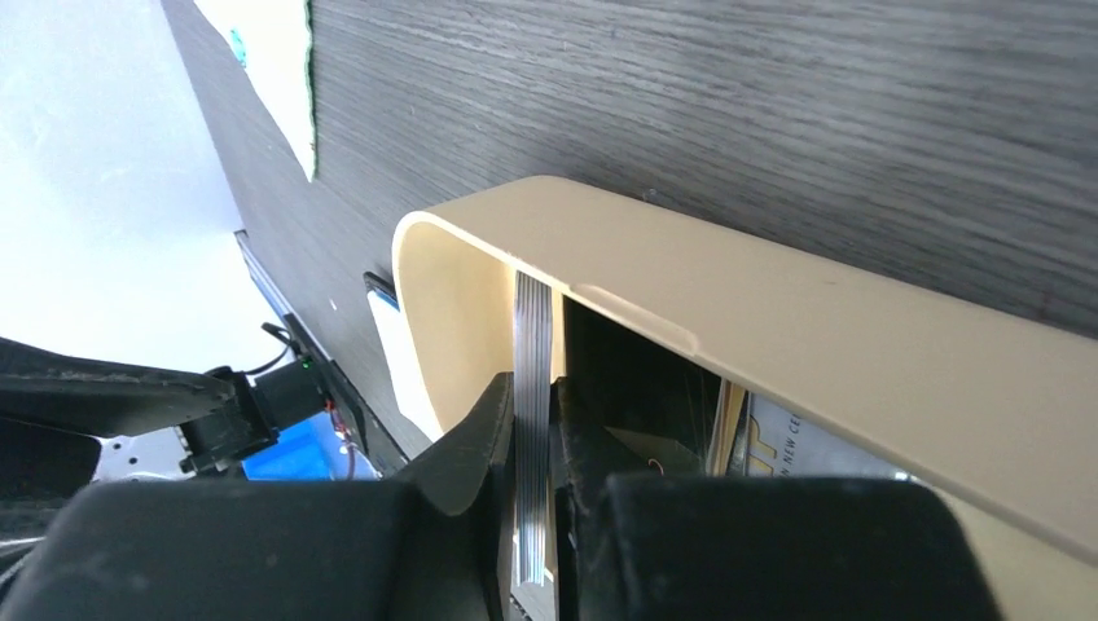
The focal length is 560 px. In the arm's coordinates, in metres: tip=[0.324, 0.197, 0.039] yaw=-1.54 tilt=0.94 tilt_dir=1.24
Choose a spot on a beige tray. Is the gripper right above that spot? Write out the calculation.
Beige tray: at (951, 384)
Where the gripper would land: (611, 344)
Gap right in the picture ~ 0.082 m
Gap up in the picture ~ 0.054 m, ignoring height (the point only appears below the landing spot because of the viewpoint)
Picture right, in the arm's axes = (cos(yaw), sin(yaw)) = (cos(-1.54), sin(-1.54)) = (0.031, -1.000)
Picture up, in the arm's axes = (-sin(yaw), cos(yaw)) = (1.000, 0.031)
Move = gap right * picture right + gap up * picture up = 0.082 * (0.031, -1.000) + 0.054 * (1.000, 0.031) = (0.057, -0.080) m
New position = tip + move = (0.324, 0.197) + (0.057, -0.080) = (0.381, 0.117) m
Distance to move = sqrt(0.057**2 + (-0.080)**2) = 0.098 m
Lined up (within 0.02 m)? 0.098 >= 0.02, so no
